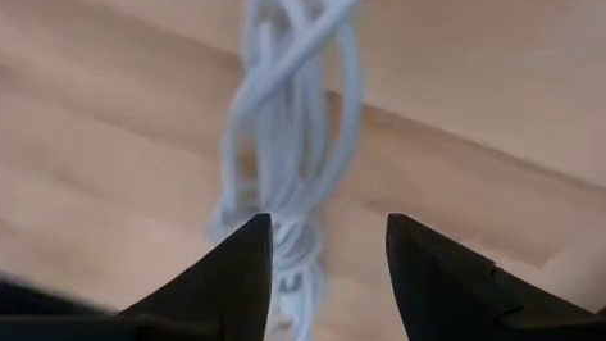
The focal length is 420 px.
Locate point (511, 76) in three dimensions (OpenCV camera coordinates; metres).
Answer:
(0.067, -0.030, 0.134)

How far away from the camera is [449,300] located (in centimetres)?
7.1

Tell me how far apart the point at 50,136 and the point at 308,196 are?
0.115 metres

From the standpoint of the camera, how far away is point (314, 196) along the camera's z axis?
16.7 centimetres

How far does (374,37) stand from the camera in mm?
131

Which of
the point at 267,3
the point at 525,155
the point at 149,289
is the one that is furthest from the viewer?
the point at 149,289

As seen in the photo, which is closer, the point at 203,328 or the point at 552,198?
the point at 203,328

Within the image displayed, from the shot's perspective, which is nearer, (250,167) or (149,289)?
(250,167)

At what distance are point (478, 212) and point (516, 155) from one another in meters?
0.031

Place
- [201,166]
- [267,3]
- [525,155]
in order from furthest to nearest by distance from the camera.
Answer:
[201,166] > [525,155] > [267,3]

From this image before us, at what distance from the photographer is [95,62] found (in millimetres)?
150

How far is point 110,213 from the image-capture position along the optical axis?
0.673 feet

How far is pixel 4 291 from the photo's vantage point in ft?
0.882

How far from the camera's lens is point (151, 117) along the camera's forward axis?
0.163m

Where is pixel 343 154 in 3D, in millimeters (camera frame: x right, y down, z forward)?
(15, -6, 156)

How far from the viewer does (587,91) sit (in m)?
0.134

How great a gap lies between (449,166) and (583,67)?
0.176ft

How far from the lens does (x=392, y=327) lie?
238mm

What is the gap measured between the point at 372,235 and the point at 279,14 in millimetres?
107

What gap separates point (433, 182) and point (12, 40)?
168 mm

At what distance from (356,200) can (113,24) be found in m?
0.115

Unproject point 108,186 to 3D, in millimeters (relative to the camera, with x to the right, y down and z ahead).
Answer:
(-91, 7, 192)
